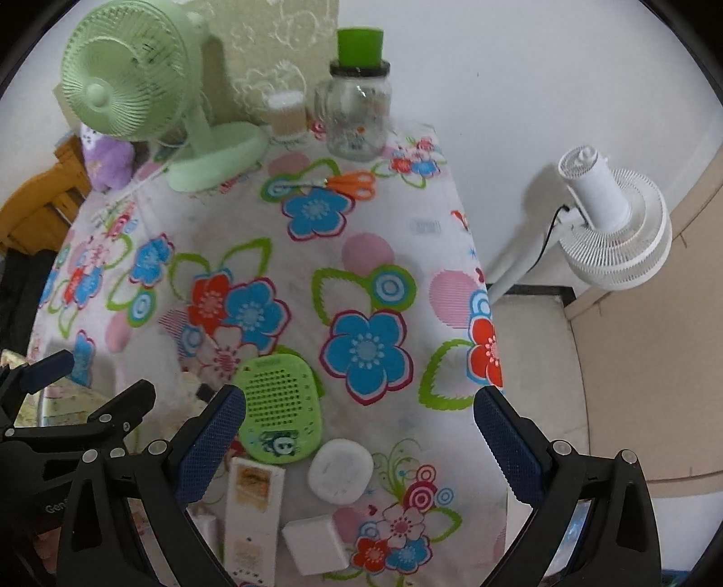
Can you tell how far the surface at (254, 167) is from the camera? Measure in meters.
0.340m

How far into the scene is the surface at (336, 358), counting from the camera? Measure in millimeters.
235mm

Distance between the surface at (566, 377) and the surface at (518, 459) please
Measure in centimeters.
125.7cm

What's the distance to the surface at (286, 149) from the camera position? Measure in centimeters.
35.7cm

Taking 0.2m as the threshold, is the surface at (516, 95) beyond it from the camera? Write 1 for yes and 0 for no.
1

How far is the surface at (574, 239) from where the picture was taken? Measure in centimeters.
42.5cm

